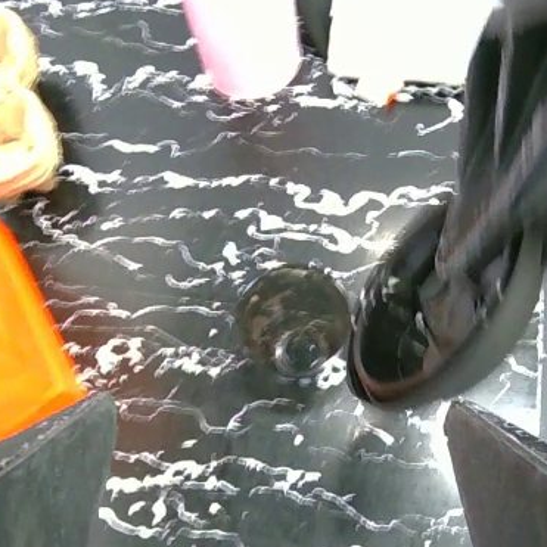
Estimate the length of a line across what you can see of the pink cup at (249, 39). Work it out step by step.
Real size ≈ 10.1 cm
Edges: (196, 39), (298, 39)
Size in pixels = 298 − 196 = 102 px
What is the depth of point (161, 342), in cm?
53.2
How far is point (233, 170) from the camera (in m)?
0.58
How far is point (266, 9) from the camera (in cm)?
51.3
